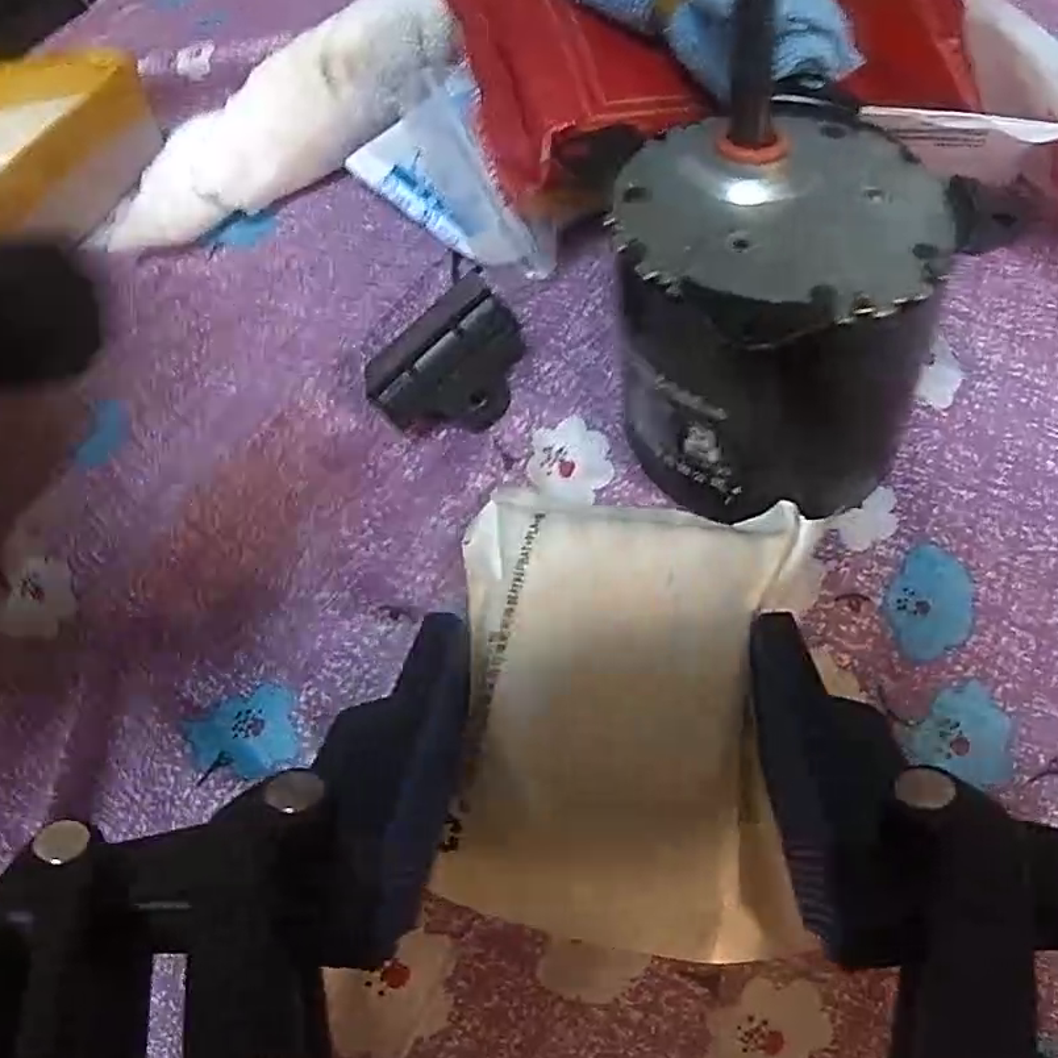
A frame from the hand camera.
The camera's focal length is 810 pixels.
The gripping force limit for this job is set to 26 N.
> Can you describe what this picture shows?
A black two-jawed gripper is around a pale packet on a purple flower-patterned cloth, with a dark cylinder, a small black item and red and white items beyond it.
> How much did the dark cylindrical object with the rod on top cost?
Can't tell from the photo.
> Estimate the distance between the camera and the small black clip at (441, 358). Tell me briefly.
It's about 15.6 cm away.
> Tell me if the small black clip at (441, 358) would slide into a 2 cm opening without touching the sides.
No
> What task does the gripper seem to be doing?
It seems to be picking up or moving a pale packet held between its jaws.
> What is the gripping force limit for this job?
The gripping force limit is 26 N.
